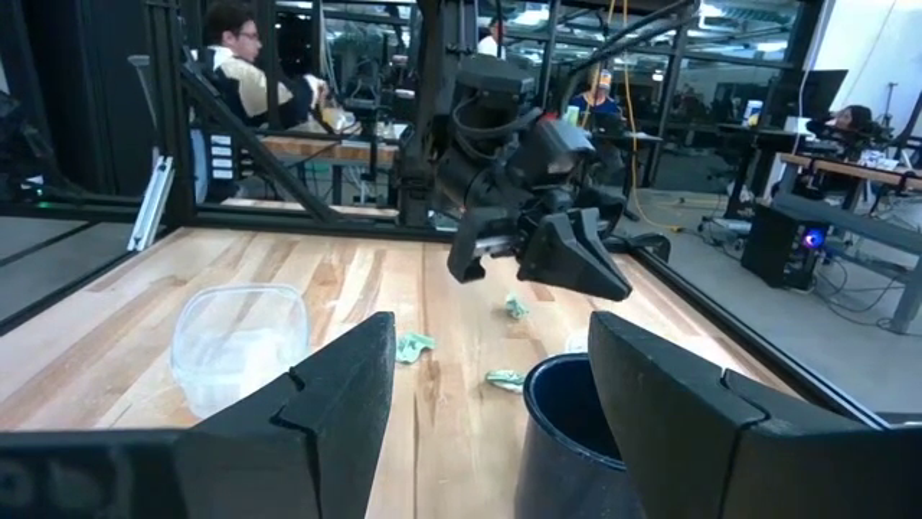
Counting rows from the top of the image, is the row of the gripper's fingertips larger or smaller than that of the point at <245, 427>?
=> The row number is smaller for the gripper's fingertips.
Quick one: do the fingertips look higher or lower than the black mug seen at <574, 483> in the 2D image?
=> In the 2D image, the fingertips appear higher than the black mug seen at <574, 483>.
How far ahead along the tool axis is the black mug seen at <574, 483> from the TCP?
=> Around 45 millimetres forward.
